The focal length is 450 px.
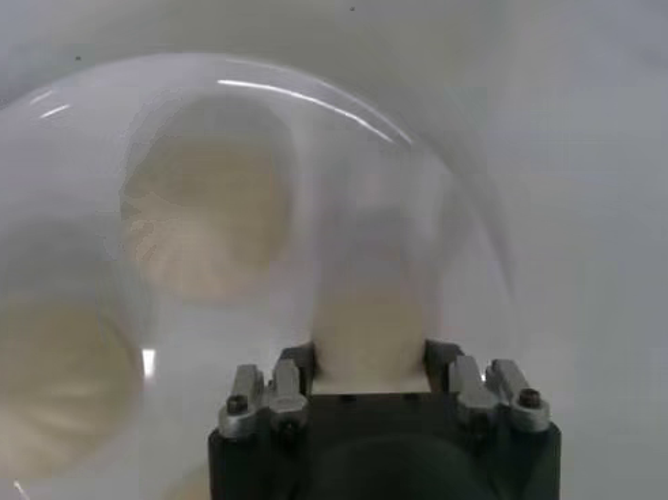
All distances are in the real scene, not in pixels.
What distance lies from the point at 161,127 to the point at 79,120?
37 millimetres

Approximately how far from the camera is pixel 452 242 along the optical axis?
25.2 cm

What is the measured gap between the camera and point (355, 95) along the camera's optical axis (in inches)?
9.54

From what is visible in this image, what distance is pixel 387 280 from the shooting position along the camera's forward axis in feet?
0.792

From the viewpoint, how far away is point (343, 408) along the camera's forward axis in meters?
0.159

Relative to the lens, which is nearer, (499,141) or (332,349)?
(332,349)

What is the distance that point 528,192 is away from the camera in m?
0.274

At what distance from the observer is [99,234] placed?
238 millimetres

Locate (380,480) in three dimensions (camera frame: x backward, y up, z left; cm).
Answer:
(-12.2, -6.4, -1.3)

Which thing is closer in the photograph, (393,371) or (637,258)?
(393,371)

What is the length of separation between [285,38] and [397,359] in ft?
0.627

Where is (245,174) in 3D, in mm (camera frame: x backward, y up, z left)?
(-239, 40, 46)

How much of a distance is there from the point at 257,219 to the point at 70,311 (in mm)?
106

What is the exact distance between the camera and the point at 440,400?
162 millimetres

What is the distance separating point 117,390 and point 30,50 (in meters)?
0.184

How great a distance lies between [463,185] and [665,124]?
0.501ft

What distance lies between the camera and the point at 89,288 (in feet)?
0.781

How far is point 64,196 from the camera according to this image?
232 millimetres

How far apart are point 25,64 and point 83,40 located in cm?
3.2

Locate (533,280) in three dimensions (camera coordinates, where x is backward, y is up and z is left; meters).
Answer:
(-0.272, -0.019, -0.125)

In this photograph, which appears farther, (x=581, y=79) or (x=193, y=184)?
(x=581, y=79)
